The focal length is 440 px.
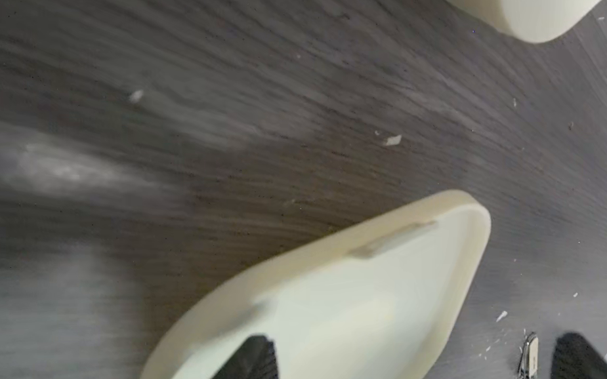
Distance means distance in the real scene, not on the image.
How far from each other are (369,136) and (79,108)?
71 millimetres

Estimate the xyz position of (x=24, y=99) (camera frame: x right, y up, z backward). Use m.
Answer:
(-0.045, 0.015, -0.084)

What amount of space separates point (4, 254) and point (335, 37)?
75 mm

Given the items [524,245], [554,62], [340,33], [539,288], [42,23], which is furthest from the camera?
[539,288]

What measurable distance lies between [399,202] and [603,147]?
0.164m

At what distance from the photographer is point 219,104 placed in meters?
0.101

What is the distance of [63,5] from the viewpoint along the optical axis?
0.256 feet

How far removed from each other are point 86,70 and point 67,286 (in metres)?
0.045

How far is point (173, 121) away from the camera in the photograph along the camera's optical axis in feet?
0.321

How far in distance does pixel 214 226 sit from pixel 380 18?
0.209 ft

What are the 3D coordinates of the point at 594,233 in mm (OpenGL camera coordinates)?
(221, -33, -304)

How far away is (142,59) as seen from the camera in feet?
0.289

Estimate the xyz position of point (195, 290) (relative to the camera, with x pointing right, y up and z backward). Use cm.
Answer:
(-2.5, -2.3, -12.8)

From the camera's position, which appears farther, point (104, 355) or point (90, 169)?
point (104, 355)

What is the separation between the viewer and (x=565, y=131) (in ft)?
0.633

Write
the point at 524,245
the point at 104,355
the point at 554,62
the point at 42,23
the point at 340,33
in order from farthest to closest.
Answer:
the point at 524,245 → the point at 554,62 → the point at 104,355 → the point at 340,33 → the point at 42,23

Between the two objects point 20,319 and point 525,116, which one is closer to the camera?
point 20,319

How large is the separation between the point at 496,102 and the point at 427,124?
3.5 cm

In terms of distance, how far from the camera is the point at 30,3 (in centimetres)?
7.6

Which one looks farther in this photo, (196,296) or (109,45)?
(196,296)

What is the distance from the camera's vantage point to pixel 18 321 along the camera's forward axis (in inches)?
4.26

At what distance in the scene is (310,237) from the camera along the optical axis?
5.46 inches

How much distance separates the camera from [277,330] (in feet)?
0.391
